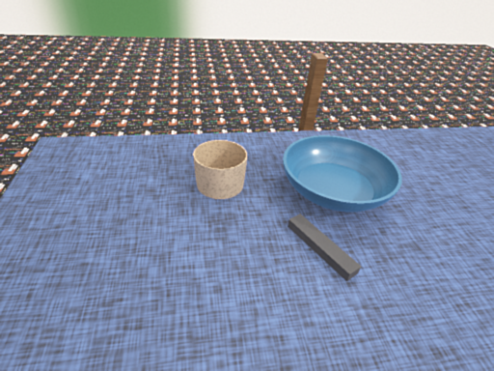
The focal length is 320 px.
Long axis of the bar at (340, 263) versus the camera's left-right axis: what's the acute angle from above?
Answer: 54°
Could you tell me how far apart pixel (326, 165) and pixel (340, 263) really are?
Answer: 0.17 m
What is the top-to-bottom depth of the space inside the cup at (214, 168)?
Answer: 0.04 m
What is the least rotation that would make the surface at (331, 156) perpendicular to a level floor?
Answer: 45°
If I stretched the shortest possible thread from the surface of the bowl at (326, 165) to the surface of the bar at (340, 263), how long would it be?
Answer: 0.02 m
